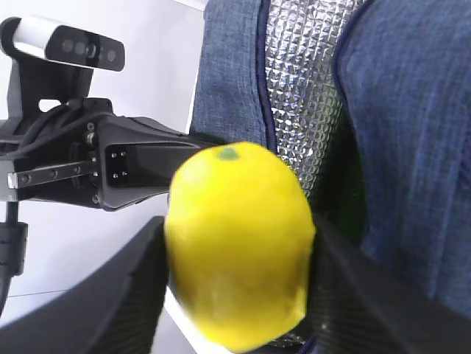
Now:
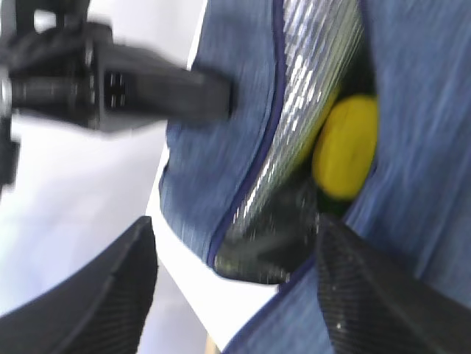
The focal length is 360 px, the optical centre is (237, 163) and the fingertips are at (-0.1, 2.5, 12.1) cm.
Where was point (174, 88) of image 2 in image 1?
[172, 156]
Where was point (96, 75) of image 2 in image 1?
[97, 152]
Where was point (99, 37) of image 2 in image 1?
[100, 112]
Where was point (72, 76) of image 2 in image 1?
[75, 156]
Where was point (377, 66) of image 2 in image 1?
[357, 131]
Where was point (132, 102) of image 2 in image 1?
[133, 174]
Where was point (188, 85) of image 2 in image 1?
[185, 152]
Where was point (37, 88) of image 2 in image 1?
[42, 172]
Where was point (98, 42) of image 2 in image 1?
[98, 120]
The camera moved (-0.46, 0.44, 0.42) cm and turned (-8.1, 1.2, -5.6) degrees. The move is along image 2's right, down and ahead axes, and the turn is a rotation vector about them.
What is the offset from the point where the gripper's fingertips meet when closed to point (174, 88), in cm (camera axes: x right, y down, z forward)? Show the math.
Match in image 1: (172, 156)
Lens distortion: small
Corrected for the turn = (172, 156) rotated by (8.1, -1.2, 5.6) degrees = (167, 98)
Disparity in y = 98 − 88 = 10 px
Pixels from centre = 98 − 163 = -65 px
Depth = (focal length × move down − pixels from centre × move ahead) ÷ disparity = (360 × 0.44 − (-65) × 0.42) ÷ 10 = (158.4 − (-27.3)) ÷ 10 = 185.7 ÷ 10 = 18.6 cm
Right of the camera = (x − centre x) × depth ÷ focal length = (174 − 237) × 18.6 ÷ 360 = -3.3 cm
Down from the camera = (y − centre y) × depth ÷ focal length = (88 − 163) × 18.6 ÷ 360 = -3.9 cm
From the fingertips = (right, down, depth) − fingertips = (-3.3, -3.9, 18.6) − (-0.1, 2.5, 12.1) = (-3.2, -6.4, 6.5) cm
If I closed now, would that point be between the fingertips? no
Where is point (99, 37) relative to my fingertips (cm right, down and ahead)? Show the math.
Match in image 1: (100, 112)
Lens distortion: small
Corrected for the turn = (100, 112) rotated by (8.1, -1.2, 5.6) degrees = (95, 44)
Disparity in y = 44 − 37 = 7 px, too small to triangulate
Depth by eye ≈ 19.4 cm
Right of the camera ≈ -7.3 cm
Down from the camera ≈ -6.7 cm
From the fingertips = (right, down, depth) − fingertips = (-7.3, -6.7, 19.4) − (-0.1, 2.5, 12.1) = (-7.2, -9.2, 7.3) cm
If I closed now, would that point be between the fingertips? no
